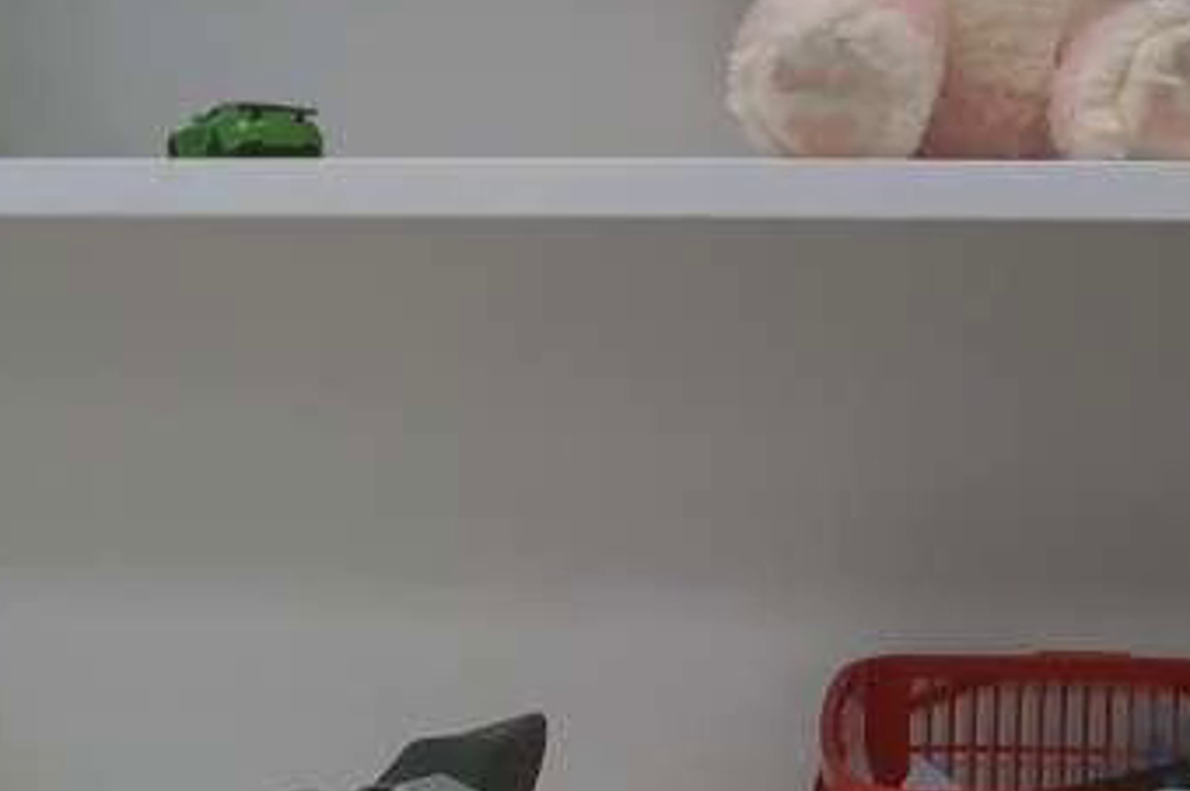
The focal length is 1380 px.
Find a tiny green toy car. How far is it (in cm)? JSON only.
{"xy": [239, 127], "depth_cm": 49.9}
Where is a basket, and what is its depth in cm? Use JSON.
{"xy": [953, 754], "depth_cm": 68.6}
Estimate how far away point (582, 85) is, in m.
0.67
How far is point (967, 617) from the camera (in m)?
0.69
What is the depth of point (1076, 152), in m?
0.47
